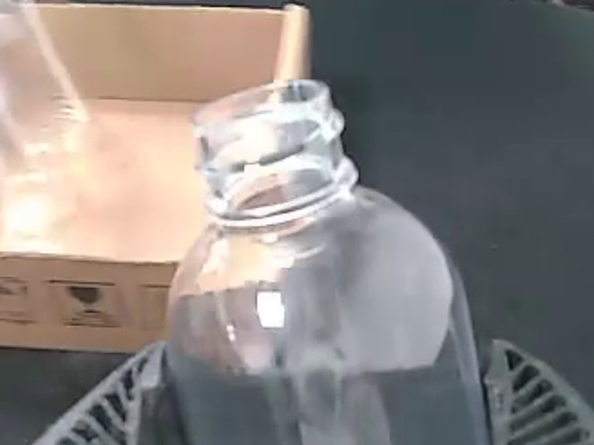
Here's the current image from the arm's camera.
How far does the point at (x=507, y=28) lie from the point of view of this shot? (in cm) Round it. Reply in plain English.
The point at (x=507, y=28) lies at roughly 40 centimeters from the camera.
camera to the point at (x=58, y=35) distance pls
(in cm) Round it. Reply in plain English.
Relative to the camera, the point at (x=58, y=35) sits at a depth of 35 centimeters.
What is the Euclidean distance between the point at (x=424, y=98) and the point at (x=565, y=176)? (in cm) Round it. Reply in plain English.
A straight line from the point at (x=424, y=98) to the point at (x=565, y=176) would be 7 centimeters long.
